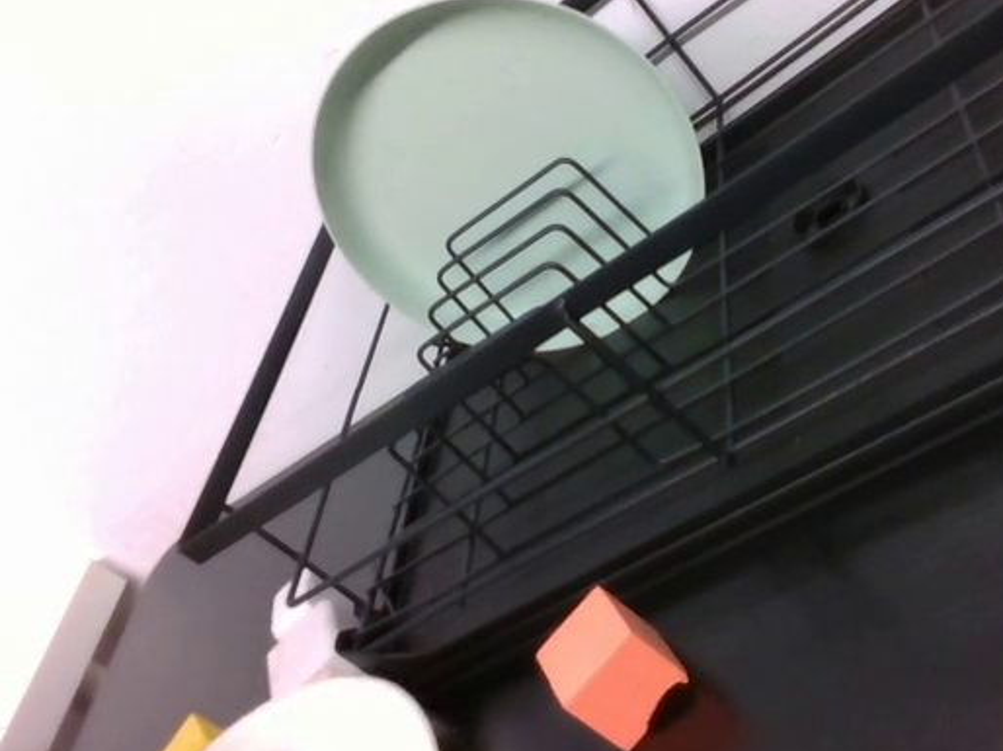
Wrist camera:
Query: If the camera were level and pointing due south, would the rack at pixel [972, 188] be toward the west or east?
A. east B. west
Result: B
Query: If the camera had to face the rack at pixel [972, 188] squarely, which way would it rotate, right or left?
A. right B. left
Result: A
